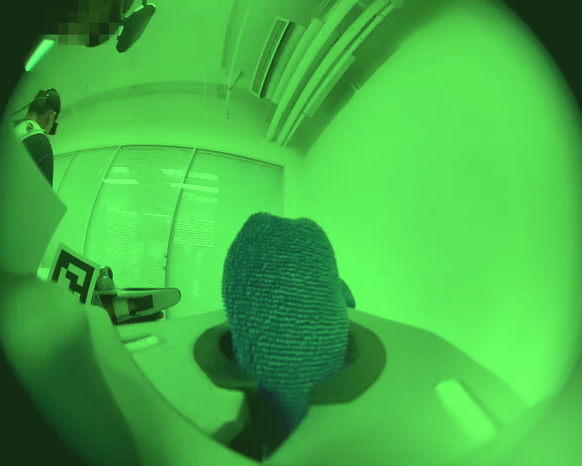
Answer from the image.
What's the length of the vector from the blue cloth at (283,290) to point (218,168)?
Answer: Roughly 66.2 inches
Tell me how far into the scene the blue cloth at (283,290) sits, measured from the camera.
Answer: Roughly 2.2 inches
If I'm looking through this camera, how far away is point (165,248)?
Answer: Roughly 37.0 inches
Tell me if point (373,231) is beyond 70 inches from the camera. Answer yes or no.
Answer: No
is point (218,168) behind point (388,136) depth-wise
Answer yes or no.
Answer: Yes
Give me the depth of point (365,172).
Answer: Roughly 34.6 inches
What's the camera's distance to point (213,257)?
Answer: Roughly 44.3 inches
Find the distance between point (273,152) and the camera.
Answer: Roughly 66.1 inches
